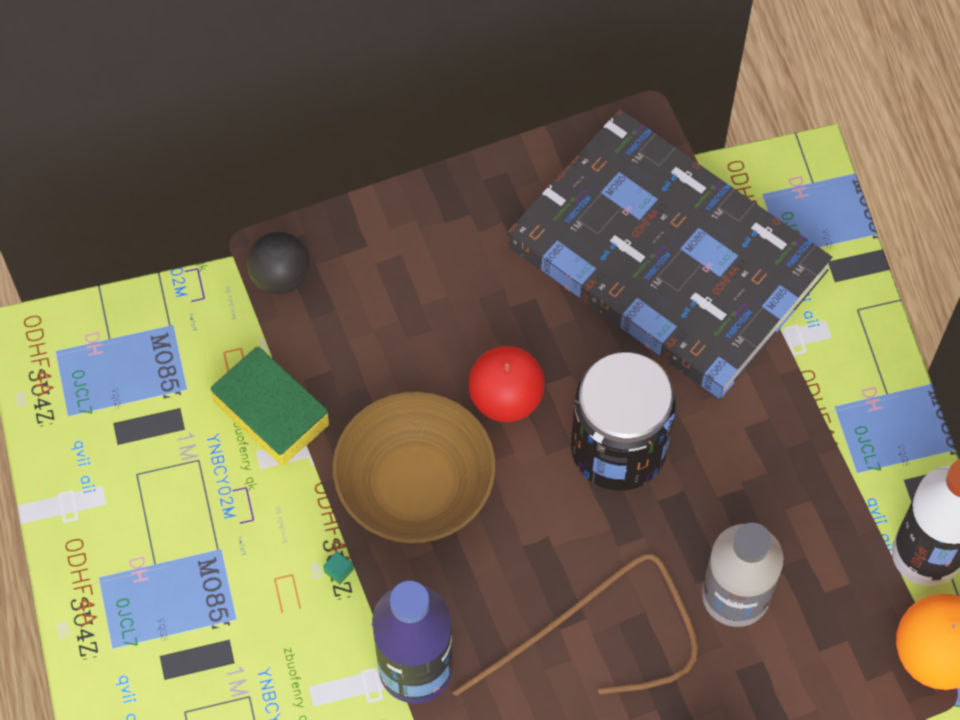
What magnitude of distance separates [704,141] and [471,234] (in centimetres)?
63.5

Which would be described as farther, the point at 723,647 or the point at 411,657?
the point at 723,647

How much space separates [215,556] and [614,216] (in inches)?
18.71

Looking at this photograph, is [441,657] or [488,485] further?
[488,485]

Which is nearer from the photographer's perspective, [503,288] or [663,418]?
[663,418]

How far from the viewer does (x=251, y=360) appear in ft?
6.726

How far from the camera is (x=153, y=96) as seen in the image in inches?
91.40

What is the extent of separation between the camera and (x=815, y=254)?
209.9cm

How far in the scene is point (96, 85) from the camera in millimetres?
2278

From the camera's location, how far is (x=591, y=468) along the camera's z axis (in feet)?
6.573

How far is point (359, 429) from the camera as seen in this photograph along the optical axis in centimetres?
202.7

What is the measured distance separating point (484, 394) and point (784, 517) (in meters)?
0.283

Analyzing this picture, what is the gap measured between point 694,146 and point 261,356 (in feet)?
2.704

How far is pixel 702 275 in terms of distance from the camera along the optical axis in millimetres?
2090

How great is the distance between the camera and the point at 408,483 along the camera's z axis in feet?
6.665

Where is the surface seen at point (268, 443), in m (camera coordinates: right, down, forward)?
(-0.184, 0.073, 2.018)

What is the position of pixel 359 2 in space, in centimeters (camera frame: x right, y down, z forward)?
(-11.8, -34.9, 226.1)
